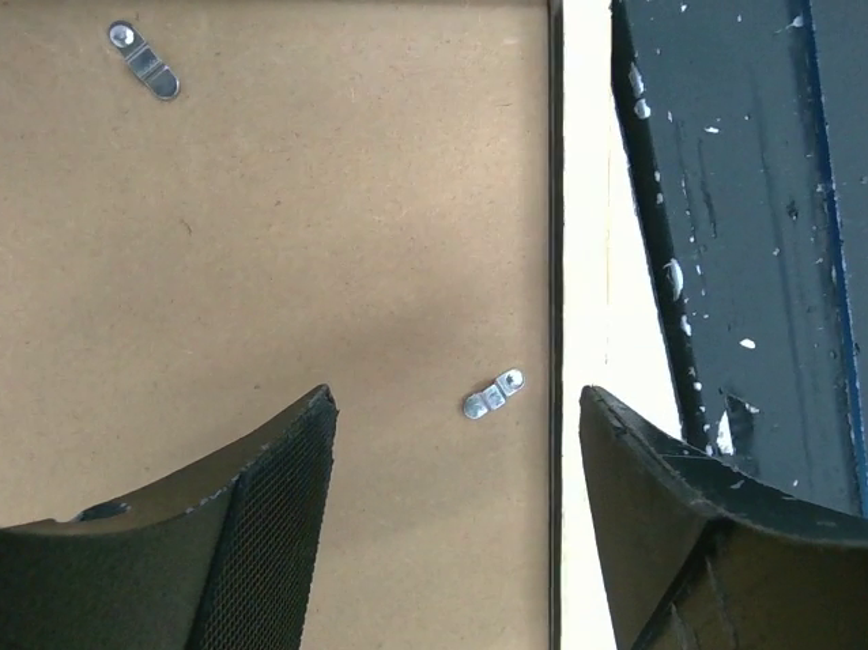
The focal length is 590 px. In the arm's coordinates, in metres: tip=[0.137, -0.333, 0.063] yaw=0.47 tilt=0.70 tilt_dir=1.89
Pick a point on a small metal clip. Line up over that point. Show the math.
Small metal clip: at (493, 395)
Spot straight below the gripper: (440, 359)
Error right in the picture ≈ 0.018 m
Error up in the picture ≈ -0.014 m
Picture right, in the arm's axes = (cos(yaw), sin(yaw)) = (cos(0.47), sin(0.47)) = (0.892, 0.453)
Picture up, in the arm's axes = (-sin(yaw), cos(yaw)) = (-0.453, 0.892)
Move = error right × picture right + error up × picture up = 0.018 × (0.892, 0.453) + (-0.014) × (-0.453, 0.892) = (0.022, -0.004) m
Target = tip + move = (0.137, -0.333) + (0.022, -0.004) = (0.159, -0.337) m
Length of the move = √(0.022² + (-0.004)²) = 0.022 m
Already lined up (within 0.02 m)? 0.022 ≥ 0.02, so no
